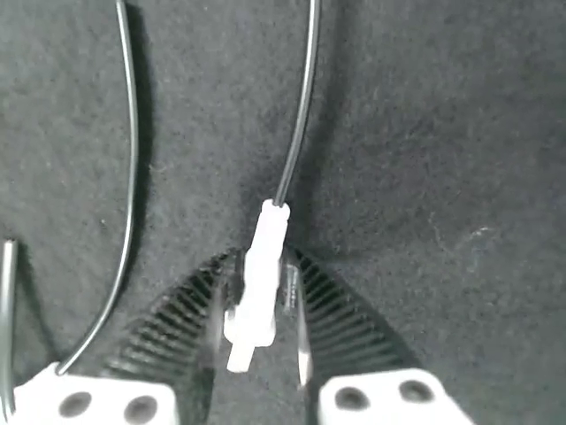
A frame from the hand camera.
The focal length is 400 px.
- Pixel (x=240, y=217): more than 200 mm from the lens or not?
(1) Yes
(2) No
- (2) No
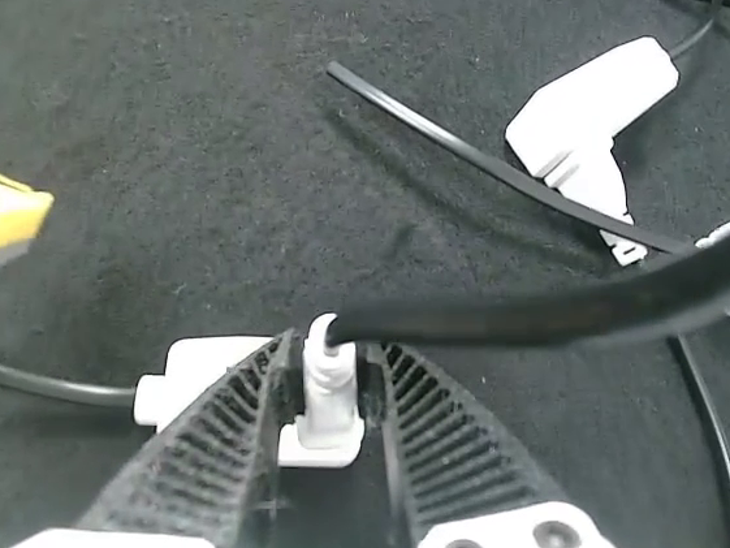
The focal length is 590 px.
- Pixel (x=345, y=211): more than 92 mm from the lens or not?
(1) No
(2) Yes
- (2) Yes
